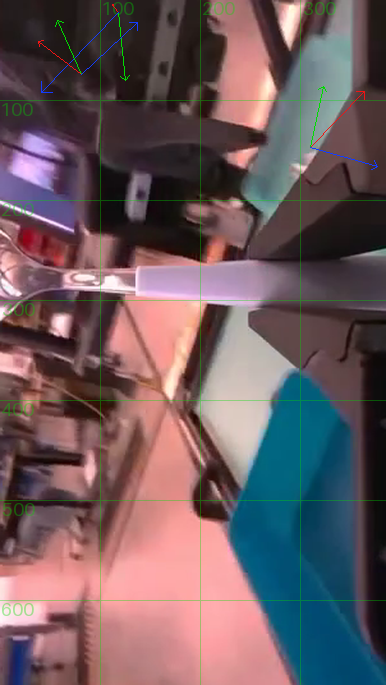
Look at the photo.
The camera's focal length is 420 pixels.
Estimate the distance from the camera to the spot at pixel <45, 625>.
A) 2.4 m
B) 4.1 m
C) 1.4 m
B
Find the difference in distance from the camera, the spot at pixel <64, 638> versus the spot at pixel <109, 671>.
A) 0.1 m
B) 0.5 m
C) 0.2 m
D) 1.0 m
D
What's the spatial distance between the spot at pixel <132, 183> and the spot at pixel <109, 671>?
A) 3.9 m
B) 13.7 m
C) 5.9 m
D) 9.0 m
A
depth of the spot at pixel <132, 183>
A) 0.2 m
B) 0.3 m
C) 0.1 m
A
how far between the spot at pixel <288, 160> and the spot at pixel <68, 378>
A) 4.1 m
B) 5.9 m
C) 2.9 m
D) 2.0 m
A
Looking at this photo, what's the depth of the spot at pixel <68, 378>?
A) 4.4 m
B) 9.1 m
A
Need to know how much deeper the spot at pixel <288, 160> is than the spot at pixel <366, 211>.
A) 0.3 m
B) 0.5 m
B
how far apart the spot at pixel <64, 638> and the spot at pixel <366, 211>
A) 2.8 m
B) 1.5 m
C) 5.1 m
C
